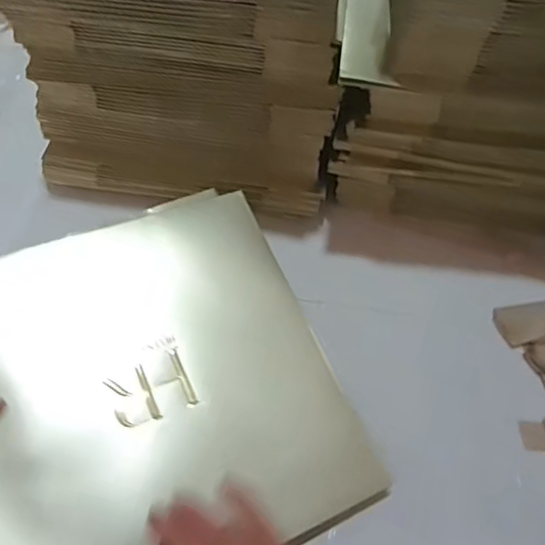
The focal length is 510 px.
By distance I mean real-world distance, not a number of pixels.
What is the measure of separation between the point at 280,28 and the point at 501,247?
328 mm

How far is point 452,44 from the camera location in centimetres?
39.7

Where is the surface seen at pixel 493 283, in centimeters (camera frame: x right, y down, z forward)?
(22.1, 1.1, 54.3)

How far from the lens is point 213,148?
1.739ft

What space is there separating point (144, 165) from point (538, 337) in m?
0.420

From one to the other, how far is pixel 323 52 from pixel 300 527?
39.4 centimetres

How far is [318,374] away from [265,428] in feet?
0.204

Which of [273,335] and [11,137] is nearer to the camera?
[273,335]

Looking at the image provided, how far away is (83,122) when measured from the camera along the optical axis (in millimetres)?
518

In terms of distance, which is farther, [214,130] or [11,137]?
[11,137]

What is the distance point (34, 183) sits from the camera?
0.562 meters

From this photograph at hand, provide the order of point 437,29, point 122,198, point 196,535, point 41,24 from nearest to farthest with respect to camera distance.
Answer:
point 196,535 → point 437,29 → point 41,24 → point 122,198

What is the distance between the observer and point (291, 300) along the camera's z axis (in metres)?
0.454

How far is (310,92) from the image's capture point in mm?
494

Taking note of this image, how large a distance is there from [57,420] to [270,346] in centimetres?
17.7

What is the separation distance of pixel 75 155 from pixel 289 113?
232 mm

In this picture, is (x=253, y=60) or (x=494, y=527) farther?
(x=253, y=60)

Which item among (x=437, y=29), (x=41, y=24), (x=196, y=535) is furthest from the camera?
(x=41, y=24)

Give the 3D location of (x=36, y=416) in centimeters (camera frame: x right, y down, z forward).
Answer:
(-18.0, 10.9, 37.5)

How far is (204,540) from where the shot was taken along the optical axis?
295mm

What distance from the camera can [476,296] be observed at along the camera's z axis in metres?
0.534

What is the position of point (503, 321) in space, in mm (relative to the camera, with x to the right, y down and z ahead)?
(219, 46, 515)

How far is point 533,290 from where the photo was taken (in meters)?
0.529
